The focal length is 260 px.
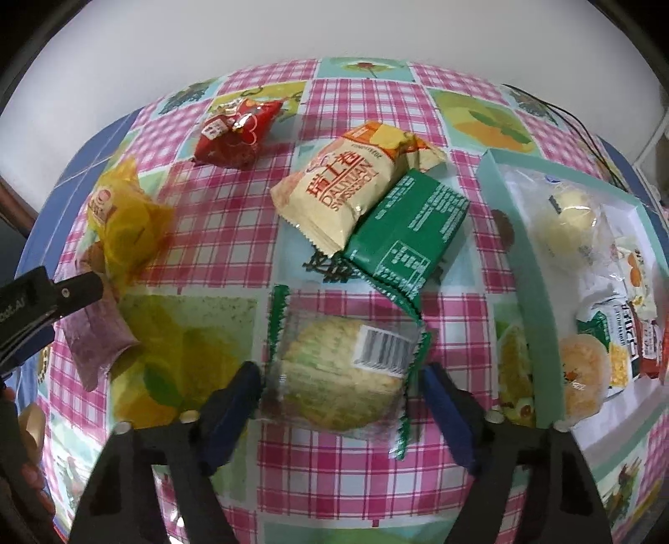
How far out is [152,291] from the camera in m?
0.14

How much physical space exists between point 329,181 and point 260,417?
0.410 feet

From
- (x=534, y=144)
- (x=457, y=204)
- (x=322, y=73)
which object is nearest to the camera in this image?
(x=457, y=204)

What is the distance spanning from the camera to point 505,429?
6.0 cm

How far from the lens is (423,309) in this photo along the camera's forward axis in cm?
13.3

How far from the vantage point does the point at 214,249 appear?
0.15 meters

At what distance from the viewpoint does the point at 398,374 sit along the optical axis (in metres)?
0.11

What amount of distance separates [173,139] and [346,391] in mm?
296

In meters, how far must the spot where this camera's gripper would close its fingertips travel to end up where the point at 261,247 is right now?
0.08

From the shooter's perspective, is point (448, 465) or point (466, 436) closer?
point (466, 436)

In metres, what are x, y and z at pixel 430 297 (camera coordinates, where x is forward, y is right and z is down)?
(0.135, 0.050, 0.002)

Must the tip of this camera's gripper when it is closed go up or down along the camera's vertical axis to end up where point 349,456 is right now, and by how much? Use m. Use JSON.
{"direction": "down", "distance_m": 0.043}

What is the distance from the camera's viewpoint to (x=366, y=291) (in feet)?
0.45

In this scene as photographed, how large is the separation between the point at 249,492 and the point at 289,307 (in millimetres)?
105

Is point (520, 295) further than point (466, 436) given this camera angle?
Yes

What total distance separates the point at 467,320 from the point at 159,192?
25.9 centimetres

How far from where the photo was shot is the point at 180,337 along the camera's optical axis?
0.434ft

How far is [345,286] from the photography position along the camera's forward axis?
0.458 ft

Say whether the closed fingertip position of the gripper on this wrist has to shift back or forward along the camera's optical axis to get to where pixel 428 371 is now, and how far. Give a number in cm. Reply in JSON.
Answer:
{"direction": "back", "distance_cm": 2.9}

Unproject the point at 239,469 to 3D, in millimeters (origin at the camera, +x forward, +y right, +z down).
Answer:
(106, -52, 92)

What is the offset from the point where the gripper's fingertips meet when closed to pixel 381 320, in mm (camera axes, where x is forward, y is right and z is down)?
(3, 21, -23)

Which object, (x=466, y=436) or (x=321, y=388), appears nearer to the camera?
(x=466, y=436)

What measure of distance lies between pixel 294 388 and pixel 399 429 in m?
0.05

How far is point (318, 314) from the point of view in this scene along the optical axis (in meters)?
0.12

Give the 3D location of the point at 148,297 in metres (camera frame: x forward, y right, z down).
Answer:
(0.141, -0.130, 0.002)

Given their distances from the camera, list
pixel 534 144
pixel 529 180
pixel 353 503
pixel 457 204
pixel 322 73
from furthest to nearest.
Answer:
pixel 322 73 → pixel 534 144 → pixel 529 180 → pixel 457 204 → pixel 353 503

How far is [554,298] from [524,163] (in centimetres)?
10.7
